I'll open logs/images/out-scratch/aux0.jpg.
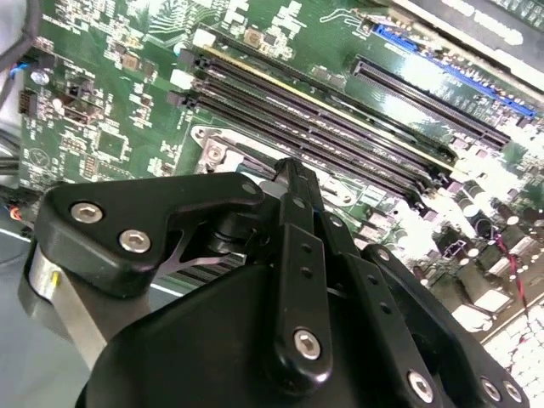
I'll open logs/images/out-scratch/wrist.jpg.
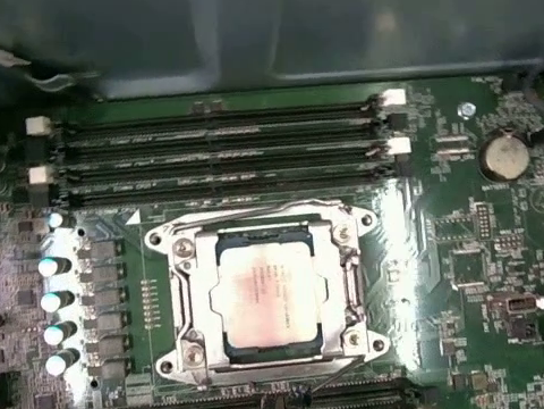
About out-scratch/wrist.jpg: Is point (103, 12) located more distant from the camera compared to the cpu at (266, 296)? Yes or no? no
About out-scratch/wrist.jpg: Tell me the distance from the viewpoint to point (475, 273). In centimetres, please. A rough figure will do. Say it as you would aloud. twenty-one centimetres
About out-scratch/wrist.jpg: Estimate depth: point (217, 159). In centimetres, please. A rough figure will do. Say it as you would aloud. twenty centimetres
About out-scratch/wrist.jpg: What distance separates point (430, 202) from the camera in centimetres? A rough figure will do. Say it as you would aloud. twenty-one centimetres
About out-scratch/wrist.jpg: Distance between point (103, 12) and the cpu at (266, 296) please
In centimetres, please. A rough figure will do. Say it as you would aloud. twelve centimetres
